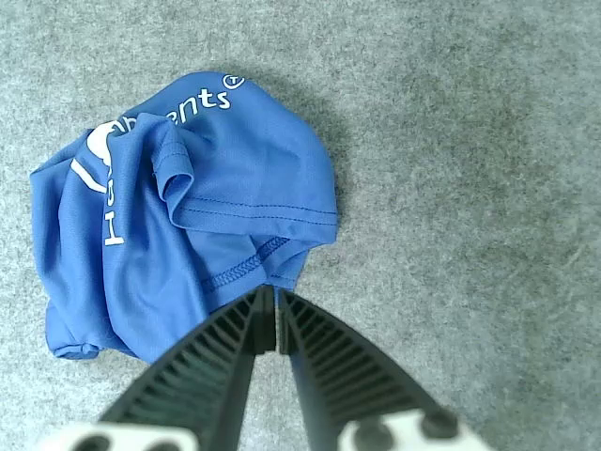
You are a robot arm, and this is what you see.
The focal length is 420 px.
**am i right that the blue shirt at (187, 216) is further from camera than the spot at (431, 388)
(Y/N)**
N.

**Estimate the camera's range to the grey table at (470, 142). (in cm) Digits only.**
25.6

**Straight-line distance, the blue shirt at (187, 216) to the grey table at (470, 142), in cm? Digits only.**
17.2

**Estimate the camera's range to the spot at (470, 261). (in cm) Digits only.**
25.9

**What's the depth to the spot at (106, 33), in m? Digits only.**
0.277

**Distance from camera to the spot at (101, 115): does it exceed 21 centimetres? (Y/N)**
Y.

